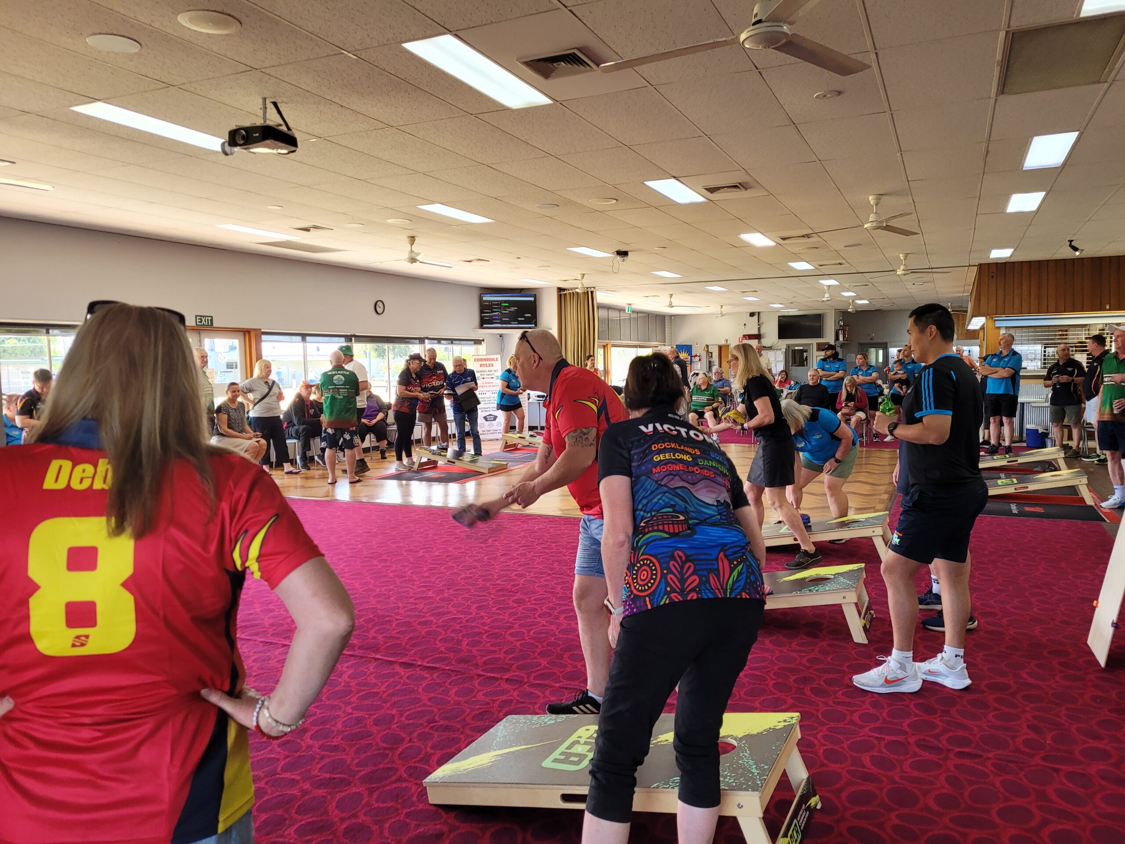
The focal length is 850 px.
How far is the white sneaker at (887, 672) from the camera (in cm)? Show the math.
Edges: (852, 679), (922, 678)
True span across the view ≈ 32.6 cm
Apparent span = √((922 - 852)² + (679 - 678)²) = 70 px
Depth = focal length × true span / apparent span = 850 × 32.6 / 70 = 395.9 cm
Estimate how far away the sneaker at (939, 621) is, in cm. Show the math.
Edges: (922, 619), (977, 625)
True span across the view ≈ 31.3 cm
Apparent span = √((977 - 922)² + (625 - 619)²) = 55 px
Depth = focal length × true span / apparent span = 850 × 31.3 / 55 = 483.7 cm
